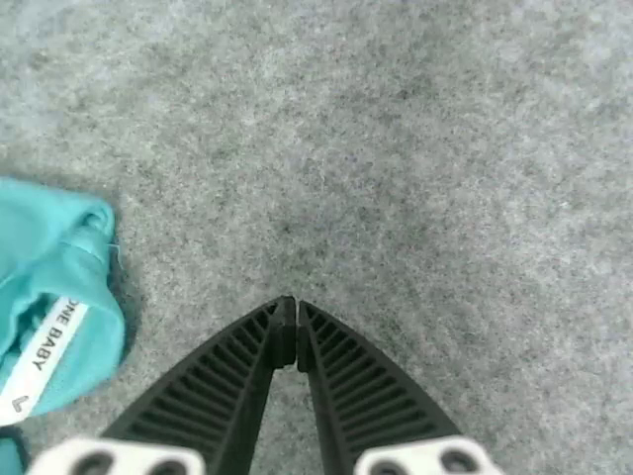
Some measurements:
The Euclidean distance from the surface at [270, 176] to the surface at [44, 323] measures 7.7cm.
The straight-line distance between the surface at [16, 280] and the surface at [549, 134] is 16.2cm.
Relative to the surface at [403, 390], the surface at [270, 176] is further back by 5.2cm.
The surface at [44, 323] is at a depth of 12.5cm.
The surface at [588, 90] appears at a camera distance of 14.0cm.
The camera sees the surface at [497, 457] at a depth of 13.0cm.
